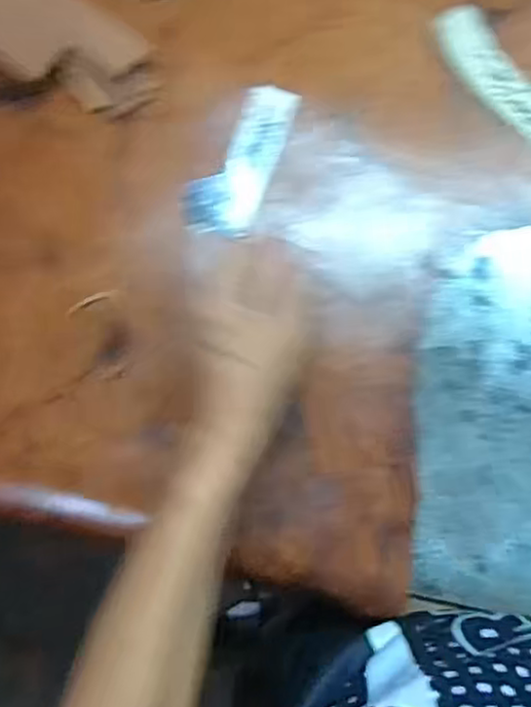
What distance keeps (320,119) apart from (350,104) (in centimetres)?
2.7

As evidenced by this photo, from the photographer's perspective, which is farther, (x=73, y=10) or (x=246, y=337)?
(x=73, y=10)

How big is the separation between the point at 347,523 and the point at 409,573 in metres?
0.056

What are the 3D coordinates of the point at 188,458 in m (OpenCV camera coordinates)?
(-0.046, 0.063, 0.421)

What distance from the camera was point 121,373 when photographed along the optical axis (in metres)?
0.543

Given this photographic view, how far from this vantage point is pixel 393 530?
1.647 feet

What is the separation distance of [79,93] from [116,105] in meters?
0.029

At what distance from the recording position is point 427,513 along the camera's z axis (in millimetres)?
503

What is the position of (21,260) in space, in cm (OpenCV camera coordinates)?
(-19.4, -7.6, 55.0)

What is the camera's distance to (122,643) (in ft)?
1.289

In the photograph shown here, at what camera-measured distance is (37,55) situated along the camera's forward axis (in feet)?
1.678

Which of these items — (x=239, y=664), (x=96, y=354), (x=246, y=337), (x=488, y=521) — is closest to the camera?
(x=246, y=337)

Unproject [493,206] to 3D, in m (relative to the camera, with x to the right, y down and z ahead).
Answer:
(0.176, -0.113, 0.501)

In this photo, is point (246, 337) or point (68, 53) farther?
point (68, 53)

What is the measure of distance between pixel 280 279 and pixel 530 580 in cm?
28.1

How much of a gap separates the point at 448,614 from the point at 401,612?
0.035 metres

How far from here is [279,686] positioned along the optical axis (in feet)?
1.964

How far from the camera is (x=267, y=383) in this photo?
0.428m

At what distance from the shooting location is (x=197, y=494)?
411 mm

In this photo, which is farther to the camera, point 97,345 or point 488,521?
point 97,345

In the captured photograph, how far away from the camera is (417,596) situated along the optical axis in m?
0.491

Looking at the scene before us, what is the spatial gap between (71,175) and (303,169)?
0.185 metres

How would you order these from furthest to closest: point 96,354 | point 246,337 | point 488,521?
point 96,354 > point 488,521 > point 246,337
